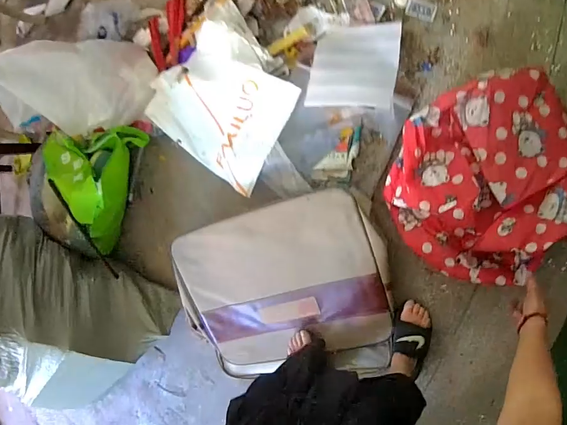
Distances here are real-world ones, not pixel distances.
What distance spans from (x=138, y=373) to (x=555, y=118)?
5.602ft

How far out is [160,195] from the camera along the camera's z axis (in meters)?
1.360

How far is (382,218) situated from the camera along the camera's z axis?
3.453ft

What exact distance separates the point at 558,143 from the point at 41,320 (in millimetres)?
1533

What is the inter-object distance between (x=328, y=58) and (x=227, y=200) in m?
0.584

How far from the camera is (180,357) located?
1372 millimetres

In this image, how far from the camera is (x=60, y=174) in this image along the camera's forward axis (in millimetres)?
1183

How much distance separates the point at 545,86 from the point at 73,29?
82.11 inches

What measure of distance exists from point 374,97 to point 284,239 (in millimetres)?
461

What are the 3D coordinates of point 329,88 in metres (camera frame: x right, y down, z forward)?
(0.126, -0.357, 1.059)

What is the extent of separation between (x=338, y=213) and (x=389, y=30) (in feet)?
1.801

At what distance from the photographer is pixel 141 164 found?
1359 mm

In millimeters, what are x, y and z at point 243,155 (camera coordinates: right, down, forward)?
(-123, -174, 1161)

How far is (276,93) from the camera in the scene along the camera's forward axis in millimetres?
1100

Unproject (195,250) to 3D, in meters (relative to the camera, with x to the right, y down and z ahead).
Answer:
(-0.267, 0.114, 1.149)

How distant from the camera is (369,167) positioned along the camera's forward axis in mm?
1067

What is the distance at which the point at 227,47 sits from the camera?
1.088 meters

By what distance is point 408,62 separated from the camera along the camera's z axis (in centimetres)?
102.4
